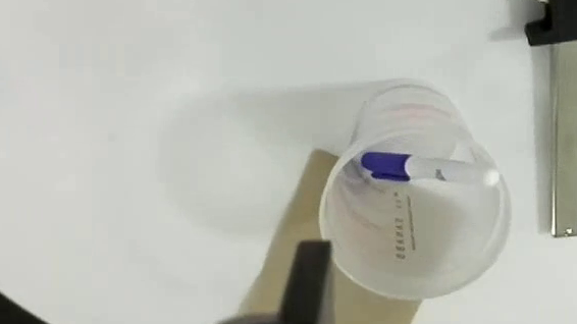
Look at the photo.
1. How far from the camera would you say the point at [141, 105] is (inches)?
18.3 inches
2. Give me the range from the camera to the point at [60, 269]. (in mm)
515 millimetres
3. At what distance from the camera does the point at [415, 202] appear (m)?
0.426 metres
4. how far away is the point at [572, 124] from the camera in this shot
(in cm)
44.3 centimetres
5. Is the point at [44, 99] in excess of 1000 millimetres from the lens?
no
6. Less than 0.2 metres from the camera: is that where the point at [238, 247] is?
no
